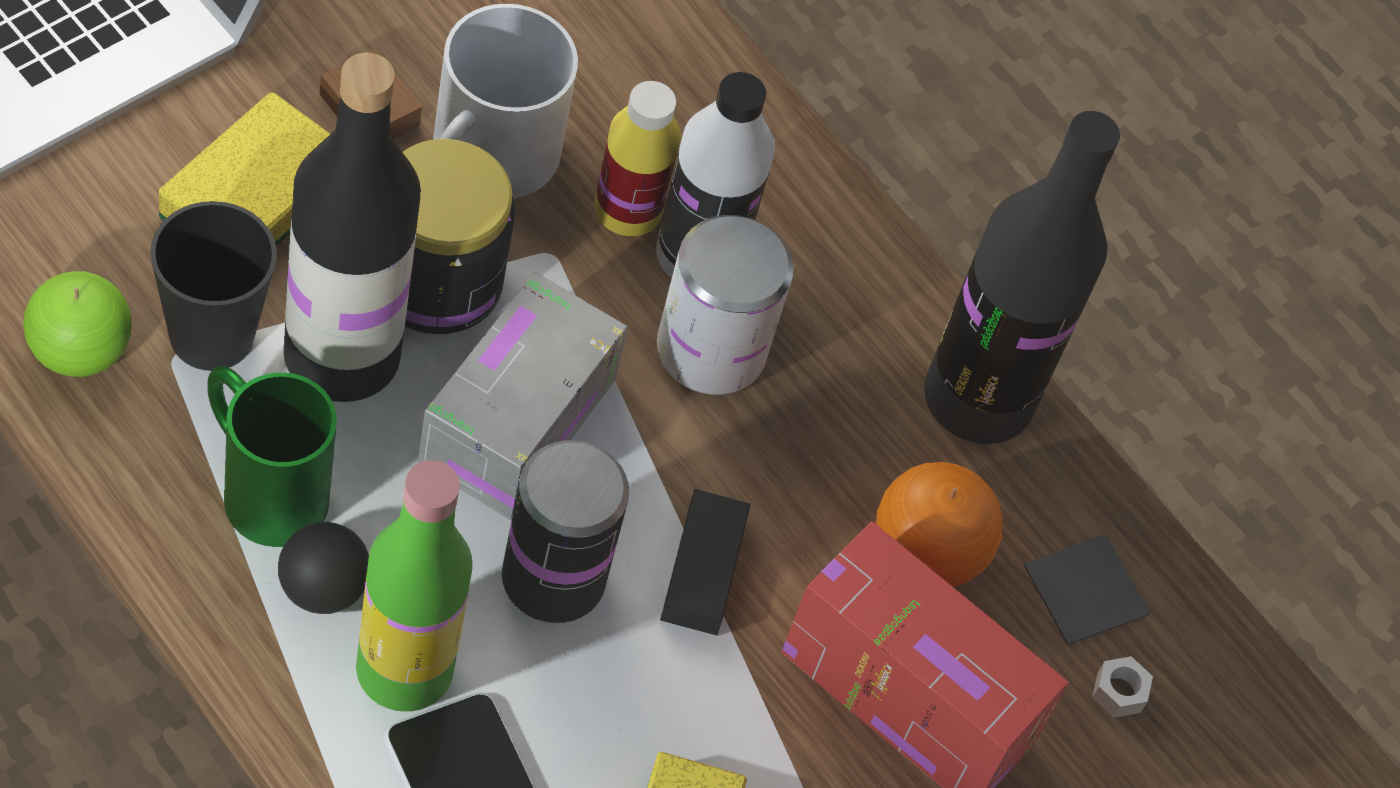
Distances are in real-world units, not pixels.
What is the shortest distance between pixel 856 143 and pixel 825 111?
0.051 m

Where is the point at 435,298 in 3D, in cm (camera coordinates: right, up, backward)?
(-17.0, 6.1, -197.3)

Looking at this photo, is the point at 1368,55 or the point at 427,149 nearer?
the point at 427,149

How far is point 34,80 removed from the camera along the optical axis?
2057mm

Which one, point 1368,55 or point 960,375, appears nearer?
point 960,375

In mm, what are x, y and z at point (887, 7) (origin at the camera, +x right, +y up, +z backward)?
(209, 431, -3429)

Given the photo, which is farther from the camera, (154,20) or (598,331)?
(154,20)

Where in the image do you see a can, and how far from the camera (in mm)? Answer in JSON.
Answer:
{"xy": [564, 531], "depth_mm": 1818}

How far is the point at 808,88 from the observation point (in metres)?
3.354

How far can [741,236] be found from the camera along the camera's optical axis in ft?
6.424

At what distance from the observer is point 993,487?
2.019 metres

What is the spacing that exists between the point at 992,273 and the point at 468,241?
0.328 meters

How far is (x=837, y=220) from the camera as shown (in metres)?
2.111

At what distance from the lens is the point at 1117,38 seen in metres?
3.455

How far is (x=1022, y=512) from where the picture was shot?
2.013 m

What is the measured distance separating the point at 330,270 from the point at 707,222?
0.834ft

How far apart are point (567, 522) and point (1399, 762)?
4.803 ft

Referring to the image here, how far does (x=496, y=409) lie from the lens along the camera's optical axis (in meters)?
1.914
